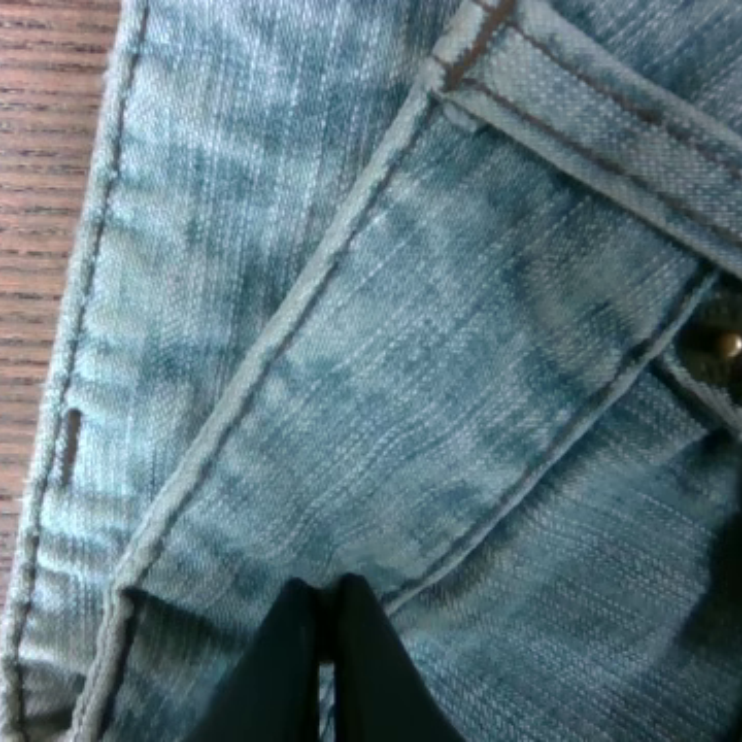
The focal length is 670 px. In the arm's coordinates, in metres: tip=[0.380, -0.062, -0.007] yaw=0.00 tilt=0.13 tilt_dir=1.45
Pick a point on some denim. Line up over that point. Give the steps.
Denim: pixel (435, 196)
Where the gripper would land: (325, 609)
Error right in the image ≈ 0.011 m
Error up in the image ≈ 0.057 m
Image right, in the arm's axes = (cos(yaw), sin(yaw)) = (cos(0.00), sin(0.00)) = (1.000, 0.000)
Image up, in the arm's axes = (-sin(yaw), cos(yaw)) = (0.000, 1.000)
Move = error right · image right + error up · image up = 0.011 · (1.000, 0.000) + 0.057 · (0.000, 1.000) = (0.011, 0.057) m
Target = tip + move = (0.380, -0.062) + (0.011, 0.057) = (0.391, -0.005) m
Length of the move = √(0.011² + 0.057²) = 0.058 m
Already lined up (within 0.02 m)? 0.058 ≥ 0.02, so no
